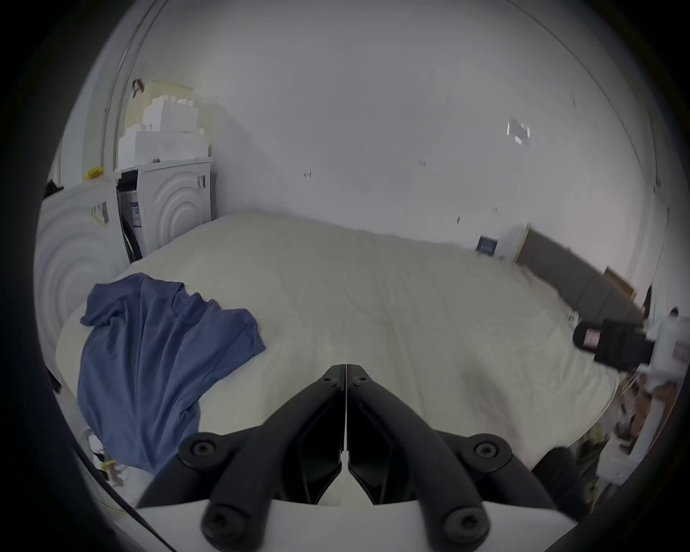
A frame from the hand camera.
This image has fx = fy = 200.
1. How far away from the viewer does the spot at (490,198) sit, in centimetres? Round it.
109 cm
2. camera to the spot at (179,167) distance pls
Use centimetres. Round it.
68 cm
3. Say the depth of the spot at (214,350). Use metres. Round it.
0.27 m
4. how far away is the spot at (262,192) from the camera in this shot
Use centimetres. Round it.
114 cm
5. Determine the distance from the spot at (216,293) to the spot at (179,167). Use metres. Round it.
0.79 m
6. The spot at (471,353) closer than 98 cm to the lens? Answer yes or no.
Yes
